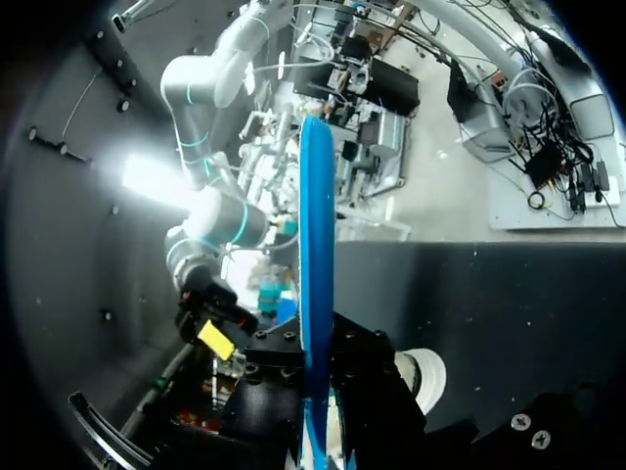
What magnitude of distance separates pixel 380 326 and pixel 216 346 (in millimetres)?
264

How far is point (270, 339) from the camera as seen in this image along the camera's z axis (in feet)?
0.243

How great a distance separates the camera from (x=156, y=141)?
208.0cm

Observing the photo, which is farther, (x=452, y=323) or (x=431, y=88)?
(x=431, y=88)

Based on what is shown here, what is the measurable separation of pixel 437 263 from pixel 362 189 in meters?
2.326

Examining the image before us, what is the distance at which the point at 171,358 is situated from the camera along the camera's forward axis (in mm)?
3312

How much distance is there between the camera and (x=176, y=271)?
0.289 metres

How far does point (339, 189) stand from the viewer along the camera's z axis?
3.259m

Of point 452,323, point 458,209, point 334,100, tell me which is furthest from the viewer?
point 334,100

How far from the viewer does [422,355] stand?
7.14 inches

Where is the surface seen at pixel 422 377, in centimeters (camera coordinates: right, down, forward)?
(10.5, 13.9, 15.8)

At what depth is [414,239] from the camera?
1.395 metres

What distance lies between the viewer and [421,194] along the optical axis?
140.1cm

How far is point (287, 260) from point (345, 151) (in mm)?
1425

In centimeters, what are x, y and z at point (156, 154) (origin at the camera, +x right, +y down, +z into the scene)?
(-246.0, -130.8, 218.9)

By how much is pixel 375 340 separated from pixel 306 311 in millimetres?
37

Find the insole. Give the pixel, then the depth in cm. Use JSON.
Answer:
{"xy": [315, 246], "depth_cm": 6.9}

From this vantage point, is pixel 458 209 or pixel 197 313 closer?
pixel 197 313
